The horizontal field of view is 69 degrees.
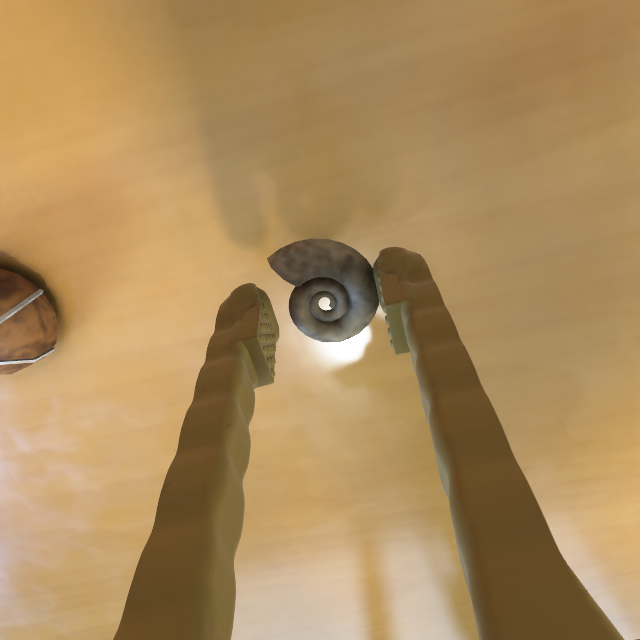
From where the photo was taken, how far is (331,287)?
16.8 cm

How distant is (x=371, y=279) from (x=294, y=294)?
28 millimetres

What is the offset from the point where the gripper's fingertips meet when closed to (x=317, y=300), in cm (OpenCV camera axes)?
(-0.3, 0.0, -0.2)

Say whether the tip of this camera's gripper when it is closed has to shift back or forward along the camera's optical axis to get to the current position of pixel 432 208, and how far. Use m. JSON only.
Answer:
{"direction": "forward", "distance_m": 0.033}

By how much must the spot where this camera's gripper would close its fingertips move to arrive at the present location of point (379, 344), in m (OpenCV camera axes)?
(0.028, 0.020, 0.062)

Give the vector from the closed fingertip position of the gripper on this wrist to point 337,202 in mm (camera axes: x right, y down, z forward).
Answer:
(6, -44, 31)

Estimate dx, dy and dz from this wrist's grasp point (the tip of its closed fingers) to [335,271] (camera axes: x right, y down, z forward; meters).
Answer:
(0.004, -0.009, -0.011)

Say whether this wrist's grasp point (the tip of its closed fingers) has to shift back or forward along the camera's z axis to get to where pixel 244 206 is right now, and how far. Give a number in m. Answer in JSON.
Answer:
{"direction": "forward", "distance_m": 0.031}

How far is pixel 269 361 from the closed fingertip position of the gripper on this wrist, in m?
0.039

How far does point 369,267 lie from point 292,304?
0.031 metres

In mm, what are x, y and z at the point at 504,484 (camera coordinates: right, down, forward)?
(28, 25, 70)

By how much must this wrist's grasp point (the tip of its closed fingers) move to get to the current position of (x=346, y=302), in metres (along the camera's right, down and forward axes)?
(0.008, 0.001, -0.003)

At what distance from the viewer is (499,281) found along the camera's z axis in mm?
222

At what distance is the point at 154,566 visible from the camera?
0.073 metres

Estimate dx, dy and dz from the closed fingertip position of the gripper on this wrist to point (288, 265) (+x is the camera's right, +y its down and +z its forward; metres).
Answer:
(-0.013, -0.011, -0.013)

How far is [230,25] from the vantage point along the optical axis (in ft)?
0.574

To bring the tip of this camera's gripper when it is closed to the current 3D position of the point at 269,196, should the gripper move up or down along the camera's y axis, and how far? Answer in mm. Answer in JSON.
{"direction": "up", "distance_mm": 46}

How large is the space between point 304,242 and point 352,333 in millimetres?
38

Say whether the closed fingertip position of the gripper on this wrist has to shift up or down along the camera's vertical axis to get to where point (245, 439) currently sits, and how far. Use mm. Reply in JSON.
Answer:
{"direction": "down", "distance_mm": 36}

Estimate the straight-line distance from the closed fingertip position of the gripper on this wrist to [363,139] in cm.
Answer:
7.2
